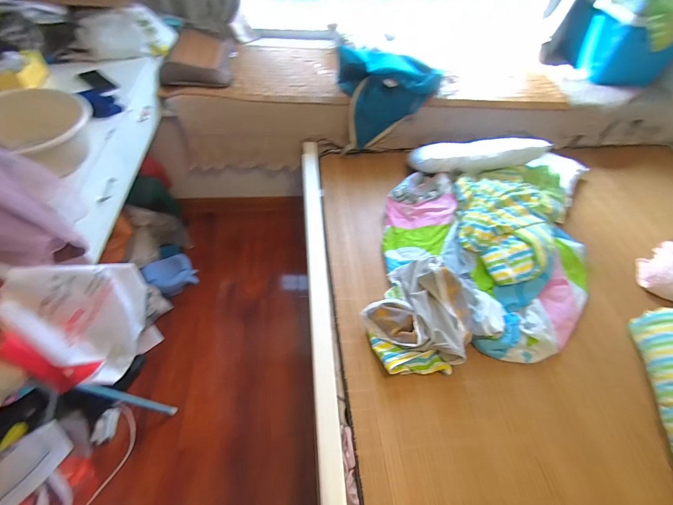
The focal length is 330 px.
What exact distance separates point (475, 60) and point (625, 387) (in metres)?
2.078

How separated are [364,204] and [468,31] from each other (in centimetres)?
162.5

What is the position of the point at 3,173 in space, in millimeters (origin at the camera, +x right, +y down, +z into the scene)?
(-612, -145, 612)

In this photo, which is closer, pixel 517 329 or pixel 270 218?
pixel 517 329

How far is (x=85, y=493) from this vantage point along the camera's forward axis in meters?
1.067

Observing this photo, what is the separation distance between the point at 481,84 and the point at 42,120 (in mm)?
2358

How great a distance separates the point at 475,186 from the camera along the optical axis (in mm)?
1291

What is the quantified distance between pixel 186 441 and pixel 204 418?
90 mm

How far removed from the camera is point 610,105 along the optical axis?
158.5 cm

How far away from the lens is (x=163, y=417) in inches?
48.98

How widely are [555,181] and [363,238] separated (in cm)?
86.7

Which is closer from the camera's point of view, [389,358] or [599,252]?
[389,358]

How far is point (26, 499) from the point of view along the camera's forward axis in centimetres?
92.7

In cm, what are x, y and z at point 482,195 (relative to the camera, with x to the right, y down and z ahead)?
(55.1, -21.5, 126.2)

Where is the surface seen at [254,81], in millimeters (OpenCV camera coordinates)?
(-377, -785, 1533)

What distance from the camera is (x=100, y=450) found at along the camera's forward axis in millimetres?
1149

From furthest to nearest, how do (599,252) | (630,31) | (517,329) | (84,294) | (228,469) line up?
(630,31)
(599,252)
(228,469)
(517,329)
(84,294)

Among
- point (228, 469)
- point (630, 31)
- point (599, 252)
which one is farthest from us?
point (630, 31)

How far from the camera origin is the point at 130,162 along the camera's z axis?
110.3cm

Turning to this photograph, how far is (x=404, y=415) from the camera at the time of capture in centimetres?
89.5

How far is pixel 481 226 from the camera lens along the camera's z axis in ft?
3.840

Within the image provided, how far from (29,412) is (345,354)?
106.7 cm

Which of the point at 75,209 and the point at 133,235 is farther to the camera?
the point at 133,235
